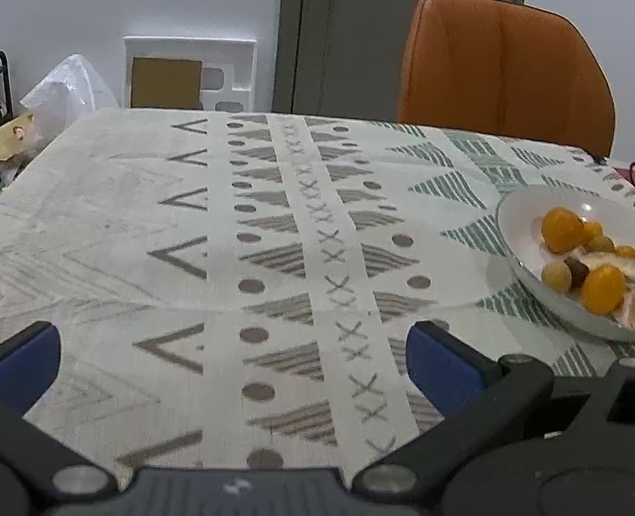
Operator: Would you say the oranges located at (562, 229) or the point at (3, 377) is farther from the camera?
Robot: oranges located at (562, 229)
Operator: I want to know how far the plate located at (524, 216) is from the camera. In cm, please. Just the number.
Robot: 44.9
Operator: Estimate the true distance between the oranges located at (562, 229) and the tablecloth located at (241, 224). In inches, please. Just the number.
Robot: 10.9
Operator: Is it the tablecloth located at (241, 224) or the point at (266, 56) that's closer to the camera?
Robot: tablecloth located at (241, 224)
